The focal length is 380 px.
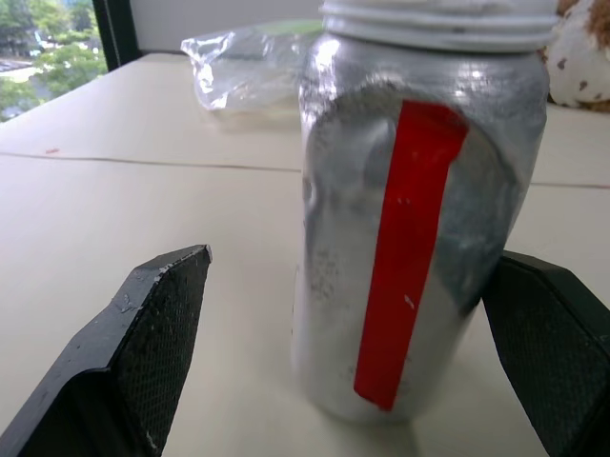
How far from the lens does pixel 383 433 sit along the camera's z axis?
0.326 feet

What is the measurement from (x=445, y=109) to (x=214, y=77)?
1.091 ft

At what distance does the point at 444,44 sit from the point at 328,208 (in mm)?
34

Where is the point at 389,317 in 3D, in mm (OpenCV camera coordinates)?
(18, 19, 81)

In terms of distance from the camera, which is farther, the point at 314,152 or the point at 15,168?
the point at 15,168

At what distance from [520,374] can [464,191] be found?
0.042 meters

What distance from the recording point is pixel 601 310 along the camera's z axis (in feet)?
0.210

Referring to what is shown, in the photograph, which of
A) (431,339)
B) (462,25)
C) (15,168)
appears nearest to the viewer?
(462,25)

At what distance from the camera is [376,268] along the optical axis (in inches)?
2.94

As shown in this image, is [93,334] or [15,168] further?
[15,168]

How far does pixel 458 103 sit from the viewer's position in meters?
0.061

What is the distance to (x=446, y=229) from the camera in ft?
0.228

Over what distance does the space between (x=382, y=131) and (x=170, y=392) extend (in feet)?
0.209

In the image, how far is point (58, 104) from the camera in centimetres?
34.6

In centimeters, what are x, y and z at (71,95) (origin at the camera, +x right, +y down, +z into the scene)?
(-23.0, -13.3, 36.8)

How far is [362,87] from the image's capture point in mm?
63

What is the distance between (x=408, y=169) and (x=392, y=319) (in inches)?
1.34

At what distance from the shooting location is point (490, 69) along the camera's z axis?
0.061 meters

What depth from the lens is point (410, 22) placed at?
6.2 centimetres

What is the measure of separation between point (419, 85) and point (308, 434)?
89mm

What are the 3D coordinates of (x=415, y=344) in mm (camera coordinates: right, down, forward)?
(25, 26, 85)

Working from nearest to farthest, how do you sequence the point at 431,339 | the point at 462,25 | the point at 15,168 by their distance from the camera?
the point at 462,25, the point at 431,339, the point at 15,168

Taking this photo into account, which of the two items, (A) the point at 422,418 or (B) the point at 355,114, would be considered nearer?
(B) the point at 355,114
